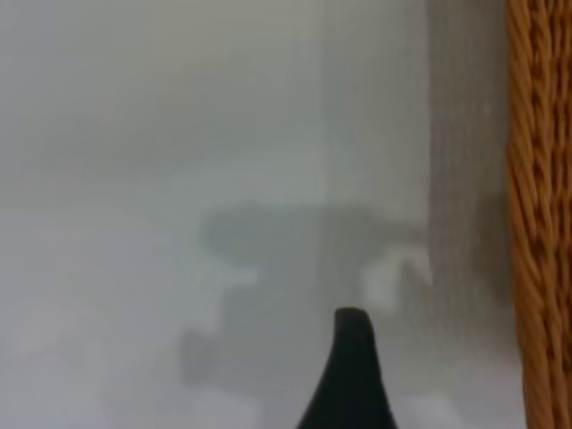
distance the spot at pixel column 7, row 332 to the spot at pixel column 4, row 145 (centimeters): 8.9
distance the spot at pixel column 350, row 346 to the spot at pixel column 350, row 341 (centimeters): 0.2
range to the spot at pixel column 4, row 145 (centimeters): 26.5
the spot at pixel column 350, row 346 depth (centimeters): 10.5
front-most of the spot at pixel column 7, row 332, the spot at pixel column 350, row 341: spot at pixel column 350, row 341
